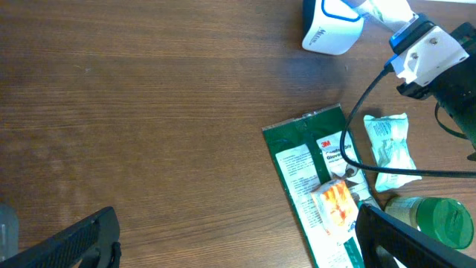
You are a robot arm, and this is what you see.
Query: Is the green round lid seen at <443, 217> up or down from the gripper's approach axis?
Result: down
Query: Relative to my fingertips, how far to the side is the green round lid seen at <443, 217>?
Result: 27.2 cm to the right
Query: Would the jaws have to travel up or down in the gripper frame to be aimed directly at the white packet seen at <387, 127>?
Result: down
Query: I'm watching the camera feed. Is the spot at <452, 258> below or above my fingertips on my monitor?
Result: below
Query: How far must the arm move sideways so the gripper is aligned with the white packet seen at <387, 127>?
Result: 23.8 cm to the right
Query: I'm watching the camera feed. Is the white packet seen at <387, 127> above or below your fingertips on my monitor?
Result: above
